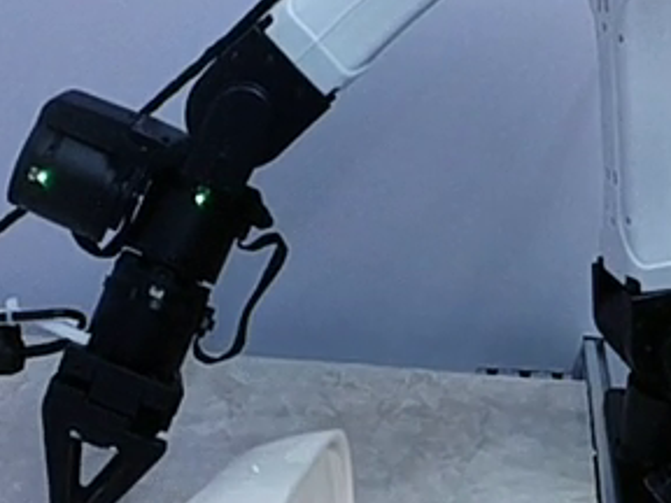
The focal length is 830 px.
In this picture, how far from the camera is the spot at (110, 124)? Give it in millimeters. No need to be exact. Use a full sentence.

The camera is separated from the spot at (110, 124) by 414 mm.

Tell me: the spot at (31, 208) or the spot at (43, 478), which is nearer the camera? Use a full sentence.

The spot at (31, 208) and the spot at (43, 478) differ in depth, and the closer of them is the spot at (31, 208).

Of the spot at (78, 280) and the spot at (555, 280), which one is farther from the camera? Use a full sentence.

Ranking the spot at (555, 280) and the spot at (78, 280) by depth, the farther comes out as the spot at (78, 280).

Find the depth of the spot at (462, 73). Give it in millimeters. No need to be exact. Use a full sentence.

The distance between the lens and the spot at (462, 73) is 698 mm.

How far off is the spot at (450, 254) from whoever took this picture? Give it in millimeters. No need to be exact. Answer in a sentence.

The distance between the camera and the spot at (450, 254) comes out to 748 mm.

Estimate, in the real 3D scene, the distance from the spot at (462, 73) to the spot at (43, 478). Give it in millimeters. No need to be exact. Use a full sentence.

The segment joining the spot at (462, 73) and the spot at (43, 478) has a length of 471 mm.

